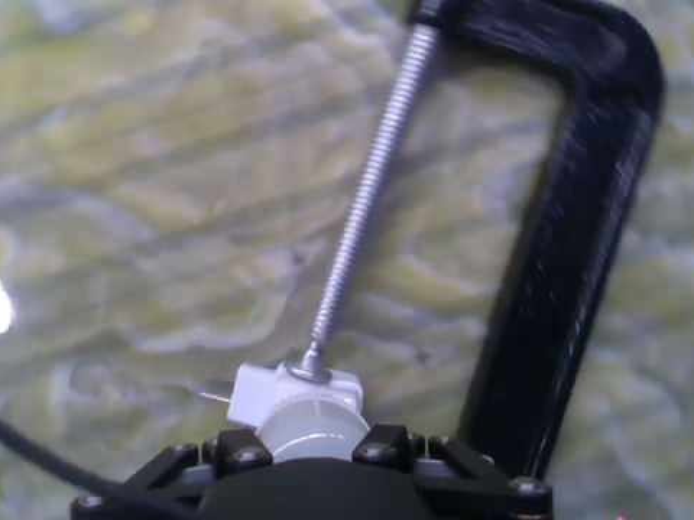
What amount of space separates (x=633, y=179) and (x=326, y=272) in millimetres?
158

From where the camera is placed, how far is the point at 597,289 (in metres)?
0.327

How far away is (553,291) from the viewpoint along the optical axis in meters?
0.327

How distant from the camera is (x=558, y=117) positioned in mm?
333

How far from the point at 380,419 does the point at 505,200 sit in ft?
0.428

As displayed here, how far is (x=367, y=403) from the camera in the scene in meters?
0.342

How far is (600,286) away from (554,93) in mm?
100

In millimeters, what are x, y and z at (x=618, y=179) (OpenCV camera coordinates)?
(132, -39, 323)

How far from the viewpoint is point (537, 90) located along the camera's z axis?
333 millimetres

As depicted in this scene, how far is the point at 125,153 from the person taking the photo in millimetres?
335

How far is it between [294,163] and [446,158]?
78mm

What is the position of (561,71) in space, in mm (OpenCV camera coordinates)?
(104, -92, 322)

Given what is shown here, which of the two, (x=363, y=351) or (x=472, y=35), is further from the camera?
(x=363, y=351)

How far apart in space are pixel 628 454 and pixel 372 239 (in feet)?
0.564

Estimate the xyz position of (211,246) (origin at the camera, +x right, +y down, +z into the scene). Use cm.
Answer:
(-7.0, -0.7, 33.7)

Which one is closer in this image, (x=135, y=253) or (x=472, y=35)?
(x=472, y=35)

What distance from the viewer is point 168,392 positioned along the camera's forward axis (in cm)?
34.2

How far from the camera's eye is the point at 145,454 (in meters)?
0.344

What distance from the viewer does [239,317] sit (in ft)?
1.114

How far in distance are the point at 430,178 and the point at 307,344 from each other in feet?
0.351
